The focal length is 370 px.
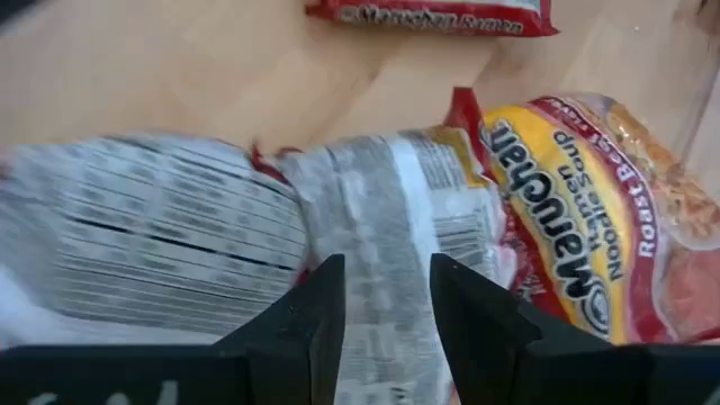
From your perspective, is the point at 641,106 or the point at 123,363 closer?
the point at 123,363

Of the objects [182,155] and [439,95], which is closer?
[182,155]

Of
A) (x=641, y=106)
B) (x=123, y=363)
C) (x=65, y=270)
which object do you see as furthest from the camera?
(x=641, y=106)

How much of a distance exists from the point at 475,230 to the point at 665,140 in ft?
0.621

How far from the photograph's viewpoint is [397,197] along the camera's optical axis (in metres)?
0.126

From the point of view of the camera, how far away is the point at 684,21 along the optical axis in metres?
0.270

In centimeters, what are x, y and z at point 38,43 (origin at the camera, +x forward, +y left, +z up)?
(16.8, 14.9, 7.5)

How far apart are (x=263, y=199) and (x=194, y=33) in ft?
0.412

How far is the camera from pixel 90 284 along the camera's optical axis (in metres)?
0.094

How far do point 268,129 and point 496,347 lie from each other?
0.477 feet

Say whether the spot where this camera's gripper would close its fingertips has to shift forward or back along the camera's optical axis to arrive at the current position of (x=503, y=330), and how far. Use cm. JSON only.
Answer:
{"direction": "back", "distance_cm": 4.5}

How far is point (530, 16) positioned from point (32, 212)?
0.232 meters

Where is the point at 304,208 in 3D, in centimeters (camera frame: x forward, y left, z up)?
(11.9, 1.8, -0.1)

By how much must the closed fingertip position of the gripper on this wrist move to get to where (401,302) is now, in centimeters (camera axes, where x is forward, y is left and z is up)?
(1.3, -0.4, -1.4)

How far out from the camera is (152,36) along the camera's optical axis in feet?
0.592

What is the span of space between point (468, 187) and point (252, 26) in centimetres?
14.4

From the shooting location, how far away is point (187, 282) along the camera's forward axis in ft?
0.336

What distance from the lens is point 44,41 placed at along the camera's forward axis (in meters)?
0.169

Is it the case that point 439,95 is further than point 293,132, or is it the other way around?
point 439,95

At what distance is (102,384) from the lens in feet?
0.114

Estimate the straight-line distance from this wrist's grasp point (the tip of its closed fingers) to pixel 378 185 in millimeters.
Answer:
30

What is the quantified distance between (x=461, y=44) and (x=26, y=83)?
22.4cm

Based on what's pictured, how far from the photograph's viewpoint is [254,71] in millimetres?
186

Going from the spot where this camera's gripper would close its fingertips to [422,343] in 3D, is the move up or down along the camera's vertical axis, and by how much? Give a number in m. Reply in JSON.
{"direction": "down", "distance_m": 0.028}

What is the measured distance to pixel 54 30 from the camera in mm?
171

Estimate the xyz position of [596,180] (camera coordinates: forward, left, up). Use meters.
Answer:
(0.158, -0.105, 0.011)

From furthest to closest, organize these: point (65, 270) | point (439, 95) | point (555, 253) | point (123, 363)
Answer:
point (439, 95) → point (555, 253) → point (65, 270) → point (123, 363)
